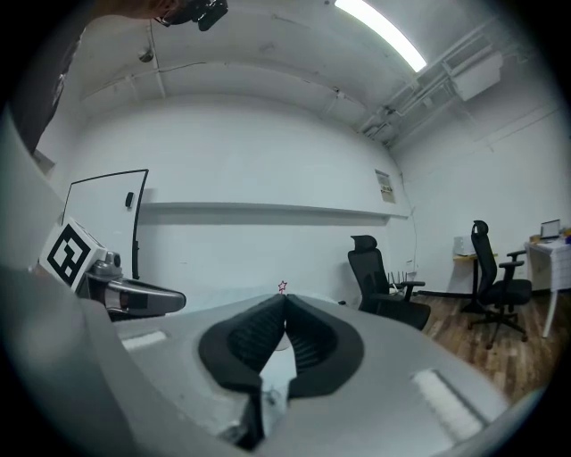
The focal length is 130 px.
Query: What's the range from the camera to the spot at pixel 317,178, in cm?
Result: 140.6 centimetres
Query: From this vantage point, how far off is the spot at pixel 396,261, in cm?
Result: 178.0 centimetres
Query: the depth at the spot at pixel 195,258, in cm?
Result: 103.7 centimetres
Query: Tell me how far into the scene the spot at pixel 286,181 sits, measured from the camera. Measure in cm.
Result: 127.4 centimetres
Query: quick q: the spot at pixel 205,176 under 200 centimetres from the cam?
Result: Yes
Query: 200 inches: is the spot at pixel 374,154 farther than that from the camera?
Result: No
